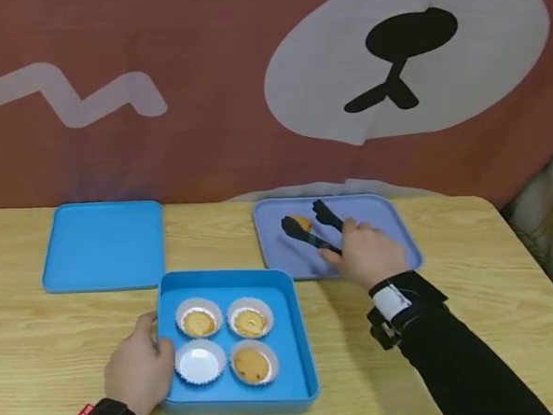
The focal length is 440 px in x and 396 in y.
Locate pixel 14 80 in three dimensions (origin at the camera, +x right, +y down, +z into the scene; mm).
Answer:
(-326, -178, 491)

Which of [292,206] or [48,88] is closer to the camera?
[48,88]

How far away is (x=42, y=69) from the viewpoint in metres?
0.48

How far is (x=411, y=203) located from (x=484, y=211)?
0.373 feet

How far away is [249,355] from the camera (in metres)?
0.59

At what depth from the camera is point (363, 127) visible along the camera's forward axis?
2.226ft

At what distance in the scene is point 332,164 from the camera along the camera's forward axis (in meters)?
0.74

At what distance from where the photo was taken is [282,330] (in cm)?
62.4

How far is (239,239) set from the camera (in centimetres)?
73.3

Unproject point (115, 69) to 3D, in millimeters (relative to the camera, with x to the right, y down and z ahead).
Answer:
(-190, -186, 496)

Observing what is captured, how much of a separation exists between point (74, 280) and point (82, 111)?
0.921 ft

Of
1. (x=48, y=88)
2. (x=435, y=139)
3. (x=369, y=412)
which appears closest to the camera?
(x=48, y=88)

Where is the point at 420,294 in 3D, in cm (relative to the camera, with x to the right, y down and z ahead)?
(14.5, 10.0, 51.8)

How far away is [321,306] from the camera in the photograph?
26.31 inches

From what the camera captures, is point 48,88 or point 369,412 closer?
point 48,88

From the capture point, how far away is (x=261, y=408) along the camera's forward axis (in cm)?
56.2

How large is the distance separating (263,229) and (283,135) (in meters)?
0.18

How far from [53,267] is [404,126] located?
573 mm

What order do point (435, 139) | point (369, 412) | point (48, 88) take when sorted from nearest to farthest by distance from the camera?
point (48, 88) → point (369, 412) → point (435, 139)

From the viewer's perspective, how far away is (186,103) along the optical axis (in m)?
0.56

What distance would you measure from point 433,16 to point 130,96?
0.37 m

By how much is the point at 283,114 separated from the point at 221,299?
0.979 feet
